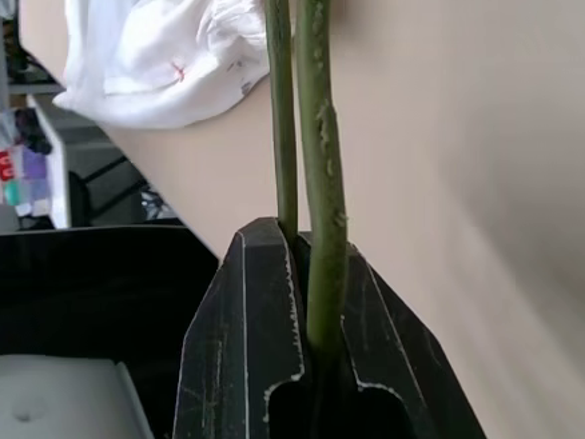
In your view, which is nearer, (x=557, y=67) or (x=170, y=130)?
(x=557, y=67)

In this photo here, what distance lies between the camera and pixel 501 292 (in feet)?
0.403

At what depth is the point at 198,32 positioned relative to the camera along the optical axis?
0.204 m

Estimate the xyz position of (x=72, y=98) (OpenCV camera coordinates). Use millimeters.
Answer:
(-152, -84, 353)

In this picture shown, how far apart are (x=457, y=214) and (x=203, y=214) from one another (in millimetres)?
146

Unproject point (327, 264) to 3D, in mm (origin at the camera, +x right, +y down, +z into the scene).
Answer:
(4, 5, 64)

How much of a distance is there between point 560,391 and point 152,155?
234 millimetres

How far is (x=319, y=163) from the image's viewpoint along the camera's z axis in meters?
0.061

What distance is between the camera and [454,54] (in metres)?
0.120

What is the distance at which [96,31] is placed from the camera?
311 mm

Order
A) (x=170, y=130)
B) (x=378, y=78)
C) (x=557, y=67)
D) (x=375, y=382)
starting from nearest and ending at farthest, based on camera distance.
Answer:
(x=375, y=382), (x=557, y=67), (x=378, y=78), (x=170, y=130)

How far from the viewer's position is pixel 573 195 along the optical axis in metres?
0.105

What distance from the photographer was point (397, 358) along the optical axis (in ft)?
0.206

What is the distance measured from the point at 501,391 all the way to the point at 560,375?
0.017 meters

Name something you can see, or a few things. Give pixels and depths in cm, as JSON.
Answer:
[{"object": "green stem", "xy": [321, 151], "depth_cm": 6.1}]

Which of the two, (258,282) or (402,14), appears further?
(402,14)

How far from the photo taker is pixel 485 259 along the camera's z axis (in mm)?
125

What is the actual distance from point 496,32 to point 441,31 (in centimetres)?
1.4
